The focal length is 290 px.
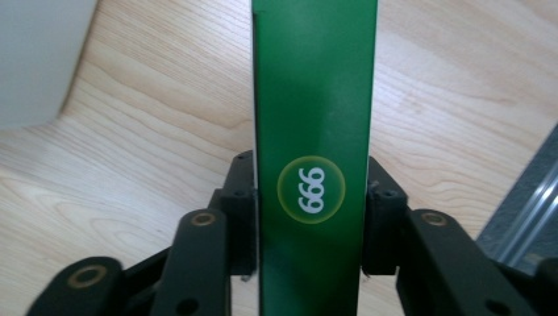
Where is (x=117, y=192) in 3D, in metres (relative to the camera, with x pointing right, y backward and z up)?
(-0.124, -0.220, -0.027)

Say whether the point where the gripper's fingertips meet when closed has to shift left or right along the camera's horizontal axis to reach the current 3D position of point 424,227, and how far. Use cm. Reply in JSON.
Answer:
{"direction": "right", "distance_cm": 2.7}

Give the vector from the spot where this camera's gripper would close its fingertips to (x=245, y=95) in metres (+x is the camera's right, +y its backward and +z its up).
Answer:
(-0.032, -0.092, 0.051)

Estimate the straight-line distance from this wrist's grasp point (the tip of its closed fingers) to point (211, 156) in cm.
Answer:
11.7

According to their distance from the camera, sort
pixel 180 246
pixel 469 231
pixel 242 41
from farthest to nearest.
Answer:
pixel 469 231, pixel 242 41, pixel 180 246

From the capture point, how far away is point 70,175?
218 millimetres

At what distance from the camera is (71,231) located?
22.6 centimetres

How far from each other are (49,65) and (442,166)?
0.897 ft

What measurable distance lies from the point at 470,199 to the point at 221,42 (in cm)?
21.7

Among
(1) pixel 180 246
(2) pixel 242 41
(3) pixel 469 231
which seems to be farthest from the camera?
(3) pixel 469 231

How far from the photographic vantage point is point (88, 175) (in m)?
0.217

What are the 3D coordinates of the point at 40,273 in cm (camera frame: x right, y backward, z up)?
(-19.6, -23.4, -9.5)

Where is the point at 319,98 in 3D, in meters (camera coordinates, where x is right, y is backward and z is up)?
(0.010, -0.073, 0.015)

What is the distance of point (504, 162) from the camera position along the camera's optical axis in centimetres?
21.0

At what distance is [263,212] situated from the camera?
8.0cm

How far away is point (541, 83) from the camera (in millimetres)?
199

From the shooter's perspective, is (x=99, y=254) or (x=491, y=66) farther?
(x=99, y=254)

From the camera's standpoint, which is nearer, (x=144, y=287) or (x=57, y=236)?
(x=144, y=287)

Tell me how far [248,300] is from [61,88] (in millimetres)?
210

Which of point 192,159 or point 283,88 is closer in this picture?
point 283,88

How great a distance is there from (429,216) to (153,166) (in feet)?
0.638

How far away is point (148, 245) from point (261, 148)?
0.195 meters

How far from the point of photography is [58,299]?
1.97 inches

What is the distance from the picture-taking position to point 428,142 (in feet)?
0.684

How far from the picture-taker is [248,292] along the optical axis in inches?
9.22

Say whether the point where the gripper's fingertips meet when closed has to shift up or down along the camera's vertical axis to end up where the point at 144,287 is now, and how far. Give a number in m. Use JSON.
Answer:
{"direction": "down", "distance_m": 0.024}

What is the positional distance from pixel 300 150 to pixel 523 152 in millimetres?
219
